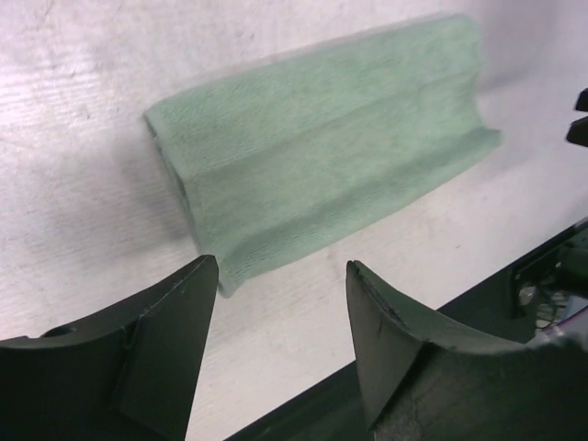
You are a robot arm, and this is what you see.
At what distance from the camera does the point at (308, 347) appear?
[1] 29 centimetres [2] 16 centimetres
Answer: [1] 29 centimetres
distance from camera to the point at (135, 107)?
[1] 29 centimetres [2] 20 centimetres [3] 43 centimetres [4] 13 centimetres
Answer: [2] 20 centimetres
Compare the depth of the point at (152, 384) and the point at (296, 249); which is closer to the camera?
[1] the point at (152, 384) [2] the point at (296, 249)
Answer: [1] the point at (152, 384)
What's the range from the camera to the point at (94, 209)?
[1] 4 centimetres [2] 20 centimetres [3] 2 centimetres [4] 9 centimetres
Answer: [2] 20 centimetres
